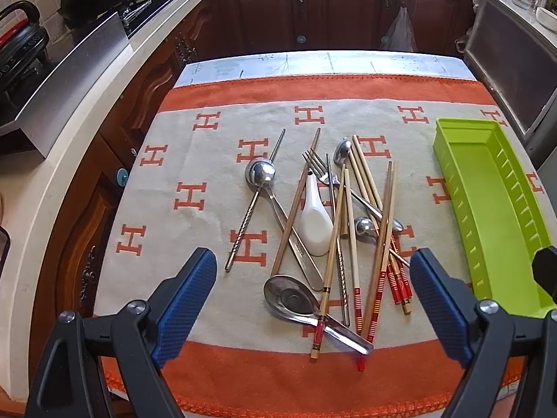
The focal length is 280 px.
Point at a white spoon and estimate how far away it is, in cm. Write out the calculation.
Pixel: (315, 220)
Edges: (301, 212), (330, 218)
Apparent span = √((330 − 301)² + (218 − 212)²) = 30 px
Physical span ≈ 3.4 cm
Distance = focal length × physical span / apparent span = 280 × 3.4 / 30 = 31.7 cm
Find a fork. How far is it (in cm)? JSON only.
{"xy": [317, 164], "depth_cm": 37.6}
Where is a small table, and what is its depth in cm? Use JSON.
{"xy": [179, 142], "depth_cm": 41.5}
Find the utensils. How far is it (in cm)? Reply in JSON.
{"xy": [335, 231], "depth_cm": 30.9}
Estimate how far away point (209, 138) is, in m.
0.416
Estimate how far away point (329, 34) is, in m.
1.064
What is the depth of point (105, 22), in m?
0.384
